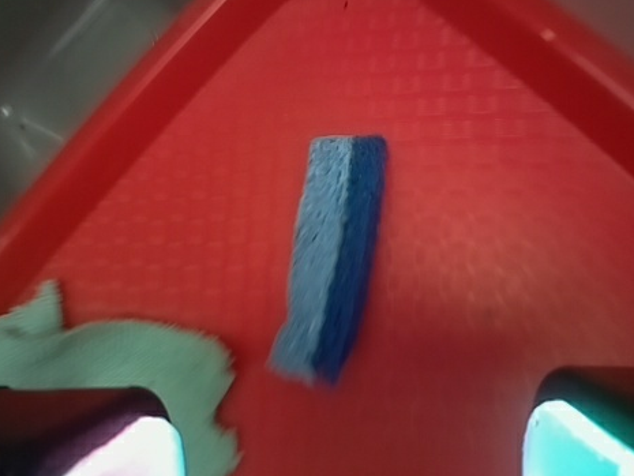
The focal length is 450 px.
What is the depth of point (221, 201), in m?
0.183
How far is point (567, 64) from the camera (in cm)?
15.2
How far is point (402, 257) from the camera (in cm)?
16.7
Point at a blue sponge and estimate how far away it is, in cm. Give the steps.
Pixel: (334, 258)
Opposite edges: (308, 381), (354, 137)
Span in pixels = √((354 − 308)² + (381 − 137)²) = 248 px
True span ≈ 8.9 cm
Depth = focal length × true span / span in pixels = 450 × 8.9 / 248 = 16.1 cm
